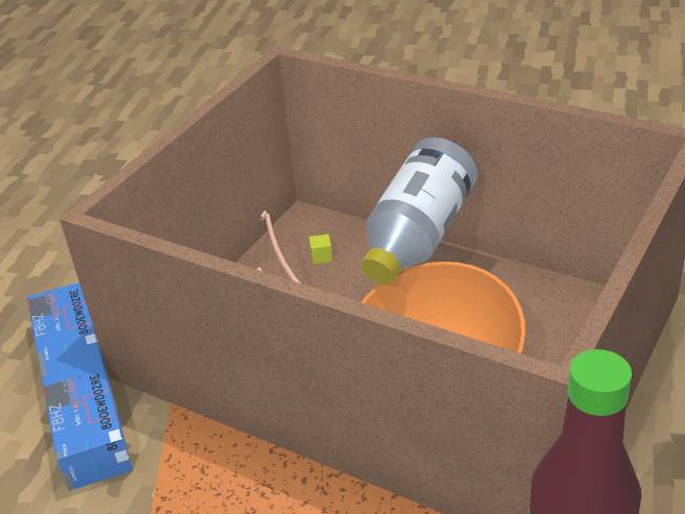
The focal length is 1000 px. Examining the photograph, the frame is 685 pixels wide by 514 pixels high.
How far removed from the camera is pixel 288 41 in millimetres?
1328

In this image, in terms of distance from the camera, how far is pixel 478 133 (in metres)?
0.87

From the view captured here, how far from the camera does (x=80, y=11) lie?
4.764ft

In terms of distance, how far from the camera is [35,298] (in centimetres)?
88.3

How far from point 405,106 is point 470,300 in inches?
7.52

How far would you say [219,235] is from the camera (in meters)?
0.92

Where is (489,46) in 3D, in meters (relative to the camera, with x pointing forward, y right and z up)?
(1.273, 0.187, 0.269)

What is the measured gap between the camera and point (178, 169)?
2.755 feet

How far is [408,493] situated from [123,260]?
0.27 m

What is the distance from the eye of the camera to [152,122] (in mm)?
1187

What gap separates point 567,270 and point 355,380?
309 millimetres

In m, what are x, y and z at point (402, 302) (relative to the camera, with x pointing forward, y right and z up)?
(0.829, 0.050, -0.038)

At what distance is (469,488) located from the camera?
2.241ft

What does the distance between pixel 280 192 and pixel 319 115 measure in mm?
96

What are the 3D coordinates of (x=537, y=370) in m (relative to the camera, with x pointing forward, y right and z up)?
(0.587, 0.115, -0.067)

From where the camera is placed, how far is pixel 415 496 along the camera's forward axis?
2.369ft

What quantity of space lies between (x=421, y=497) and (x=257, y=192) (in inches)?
14.38
